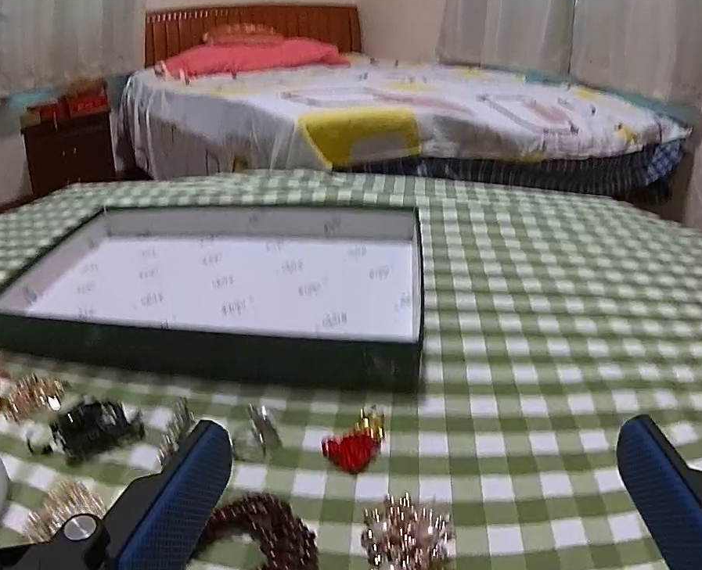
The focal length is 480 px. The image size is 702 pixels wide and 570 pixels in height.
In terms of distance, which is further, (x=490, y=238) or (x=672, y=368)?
(x=490, y=238)

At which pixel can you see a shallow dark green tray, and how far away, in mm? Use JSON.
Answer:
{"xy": [216, 351], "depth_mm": 261}

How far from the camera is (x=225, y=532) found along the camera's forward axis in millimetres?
180

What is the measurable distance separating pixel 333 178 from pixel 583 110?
97.2 cm

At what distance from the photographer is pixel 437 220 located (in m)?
0.49

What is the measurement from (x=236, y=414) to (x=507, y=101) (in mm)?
1116

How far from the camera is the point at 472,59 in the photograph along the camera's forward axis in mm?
2036

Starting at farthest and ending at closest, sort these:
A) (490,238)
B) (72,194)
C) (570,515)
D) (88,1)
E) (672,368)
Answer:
(88,1), (72,194), (490,238), (672,368), (570,515)

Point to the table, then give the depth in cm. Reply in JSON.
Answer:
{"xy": [593, 304], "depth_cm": 33.9}

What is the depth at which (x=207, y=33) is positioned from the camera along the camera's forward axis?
2293 millimetres

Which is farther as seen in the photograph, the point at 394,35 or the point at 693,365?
the point at 394,35

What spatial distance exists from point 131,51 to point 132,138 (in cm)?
53.1

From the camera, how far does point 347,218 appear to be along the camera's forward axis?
1.427ft

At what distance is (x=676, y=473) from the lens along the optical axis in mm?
74

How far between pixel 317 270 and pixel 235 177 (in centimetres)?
31.8

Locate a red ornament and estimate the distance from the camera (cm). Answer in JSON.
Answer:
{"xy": [352, 449], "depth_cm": 21.5}

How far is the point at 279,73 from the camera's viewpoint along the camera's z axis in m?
1.91

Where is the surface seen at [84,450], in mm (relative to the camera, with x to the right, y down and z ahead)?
(-143, 84, 213)

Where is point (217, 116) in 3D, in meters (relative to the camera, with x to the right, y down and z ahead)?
(-0.298, -0.364, 0.974)

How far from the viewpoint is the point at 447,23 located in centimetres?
209.9
